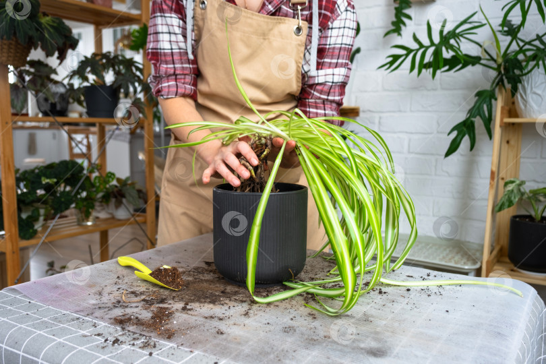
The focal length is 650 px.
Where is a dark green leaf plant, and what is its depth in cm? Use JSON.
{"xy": [118, 75], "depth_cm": 264.3}
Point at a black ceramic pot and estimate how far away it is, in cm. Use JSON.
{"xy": [271, 236], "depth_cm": 110.2}
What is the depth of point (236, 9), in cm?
153.2
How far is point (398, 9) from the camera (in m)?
2.46
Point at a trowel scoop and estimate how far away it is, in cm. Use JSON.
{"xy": [142, 270], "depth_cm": 118.0}
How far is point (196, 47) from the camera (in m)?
1.59
